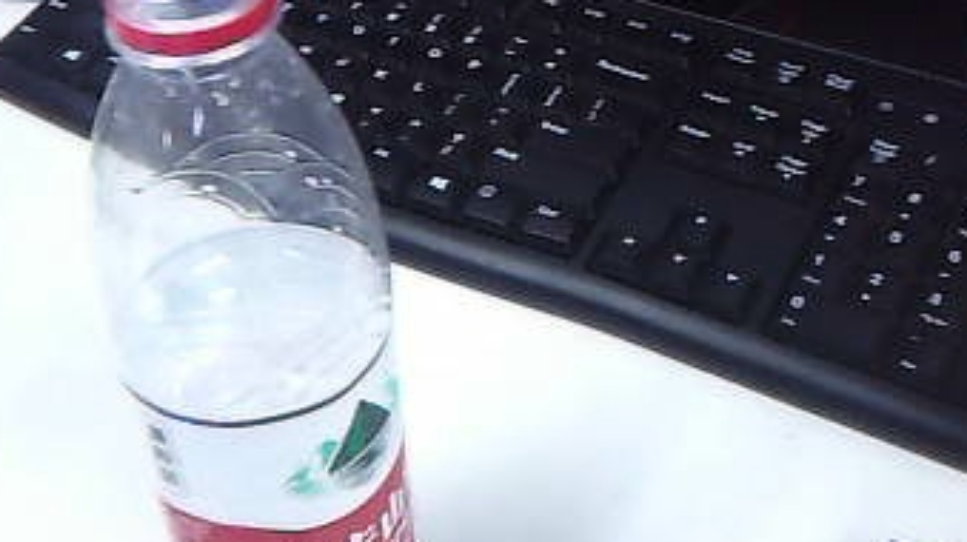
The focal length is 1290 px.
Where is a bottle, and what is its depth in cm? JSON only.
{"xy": [238, 223], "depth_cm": 25.0}
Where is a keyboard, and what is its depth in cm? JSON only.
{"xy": [860, 238], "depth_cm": 44.3}
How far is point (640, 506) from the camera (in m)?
0.399
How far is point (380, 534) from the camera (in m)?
0.318
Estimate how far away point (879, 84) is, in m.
0.489
